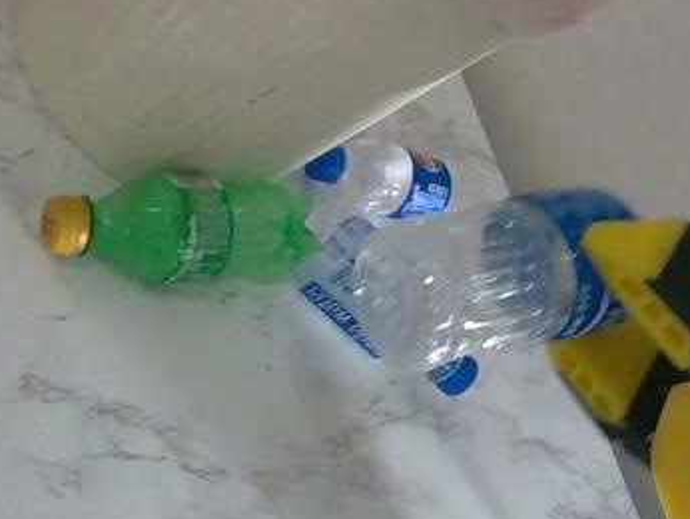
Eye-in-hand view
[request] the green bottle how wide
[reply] Side to side, the width of the green bottle is about 2 inches.
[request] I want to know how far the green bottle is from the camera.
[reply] Relative to the camera, the green bottle sits at a depth of 16 inches.
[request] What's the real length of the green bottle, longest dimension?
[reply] The physical length of the green bottle comes to roughly 6 inches.
